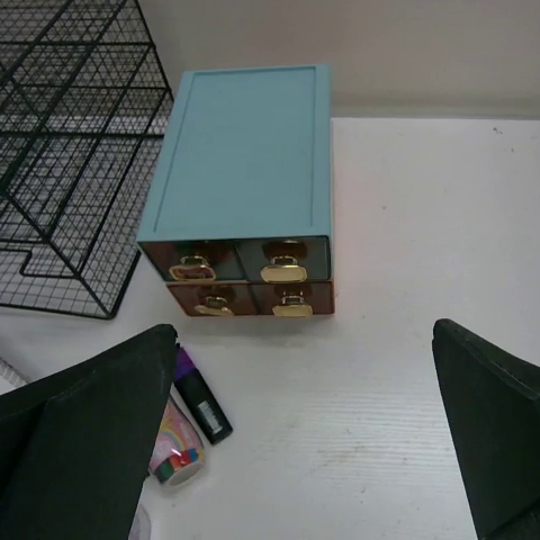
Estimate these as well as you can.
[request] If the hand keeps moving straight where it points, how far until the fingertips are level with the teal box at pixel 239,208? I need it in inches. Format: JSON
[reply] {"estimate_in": 8.0}
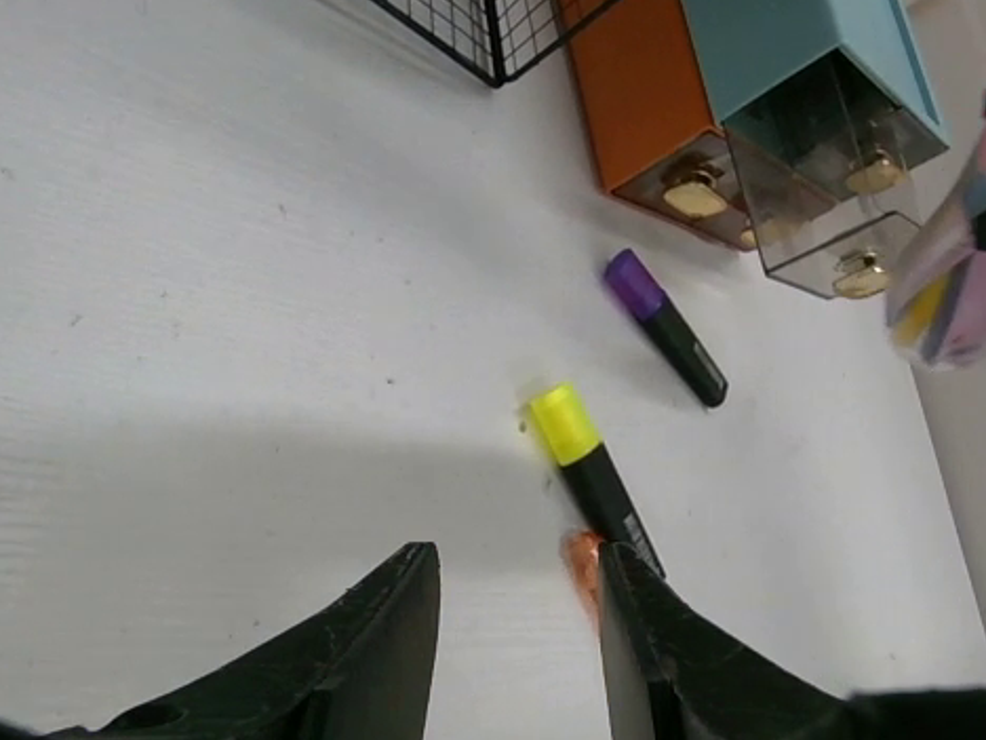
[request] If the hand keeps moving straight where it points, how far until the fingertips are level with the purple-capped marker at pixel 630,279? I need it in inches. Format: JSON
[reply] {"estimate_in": 10.8}
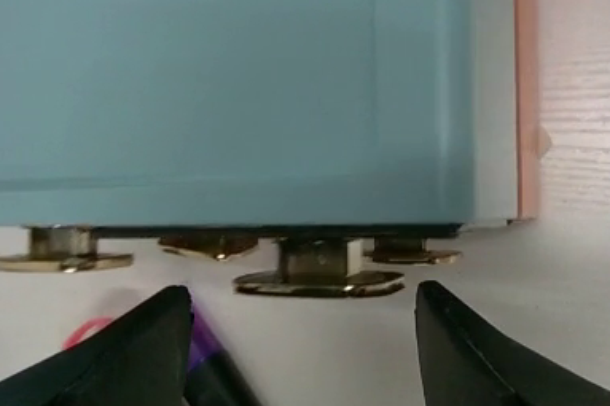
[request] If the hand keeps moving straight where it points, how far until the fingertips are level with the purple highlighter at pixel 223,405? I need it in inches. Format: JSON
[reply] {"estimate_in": 1.2}
